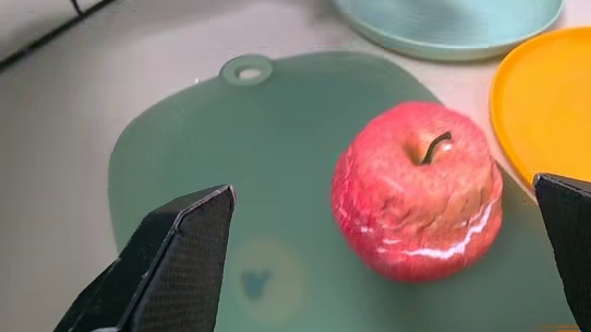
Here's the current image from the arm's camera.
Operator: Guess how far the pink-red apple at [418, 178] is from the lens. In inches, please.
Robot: The pink-red apple at [418, 178] sits 6.8 in from the camera.
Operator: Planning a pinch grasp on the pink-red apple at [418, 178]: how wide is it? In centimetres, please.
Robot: To fit around the pink-red apple at [418, 178], the fingers should spread 7.2 cm.
